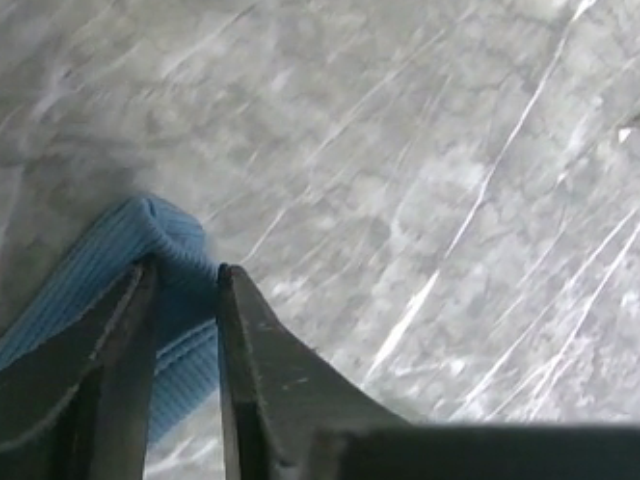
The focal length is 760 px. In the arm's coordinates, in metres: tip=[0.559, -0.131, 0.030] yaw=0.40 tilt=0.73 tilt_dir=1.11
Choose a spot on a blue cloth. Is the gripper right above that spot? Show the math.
Blue cloth: at (143, 226)
Going straight down, the gripper lands at: (171, 266)
Gap right in the picture: about -0.006 m
Gap up in the picture: about 0.010 m
Picture right, in the arm's axes = (cos(yaw), sin(yaw)) = (cos(0.40), sin(0.40)) = (0.921, 0.389)
Picture up, in the arm's axes = (-sin(yaw), cos(yaw)) = (-0.389, 0.921)
Move = gap right * picture right + gap up * picture up = -0.006 * (0.921, 0.389) + 0.010 * (-0.389, 0.921) = (-0.009, 0.007) m
Goal = tip + move = (0.559, -0.131) + (-0.009, 0.007) = (0.550, -0.124) m
Length of the move = sqrt((-0.009)^2 + 0.007^2) = 0.011 m
Lined up (within 0.02 m)? 0.011 < 0.02, so yes
